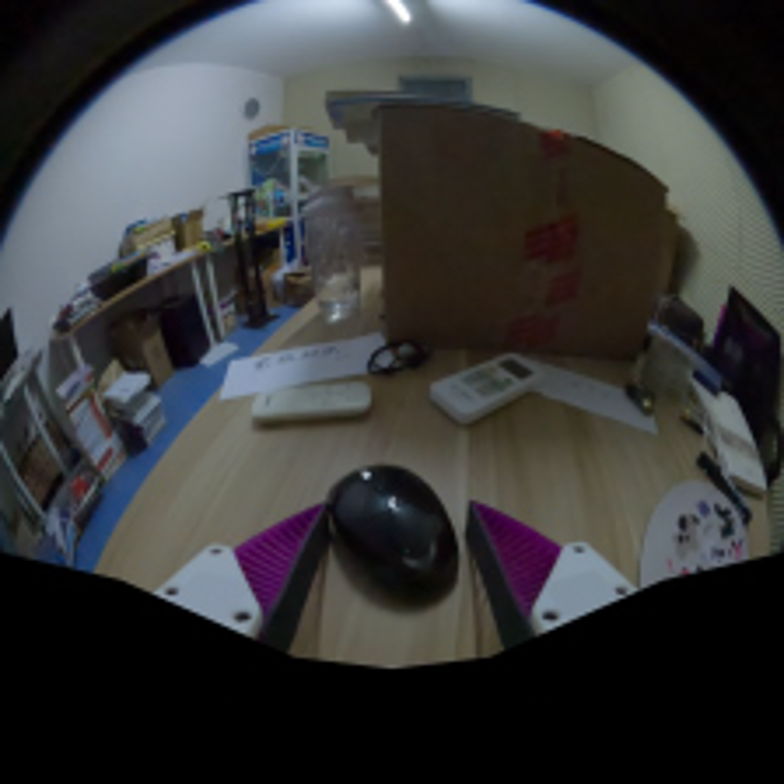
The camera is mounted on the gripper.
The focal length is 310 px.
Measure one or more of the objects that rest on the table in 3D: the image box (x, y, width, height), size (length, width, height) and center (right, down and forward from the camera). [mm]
- black computer mouse: [326, 466, 132, 129], [85, 59, 41], [3, 87, 172] mm

